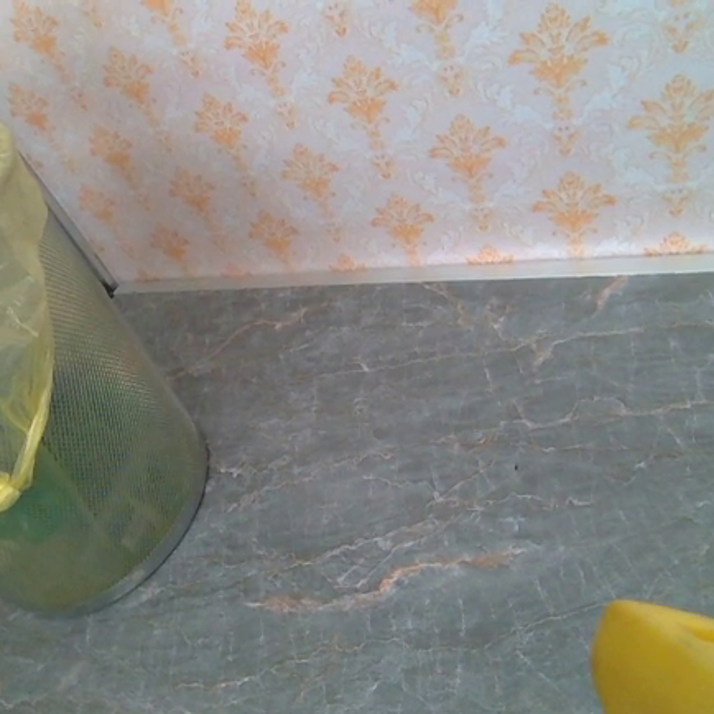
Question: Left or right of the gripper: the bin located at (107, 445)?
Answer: From what I can see, left.

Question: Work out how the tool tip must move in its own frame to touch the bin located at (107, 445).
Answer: It's 0.100 m left, 0.131 m down and 0.272 m forward.

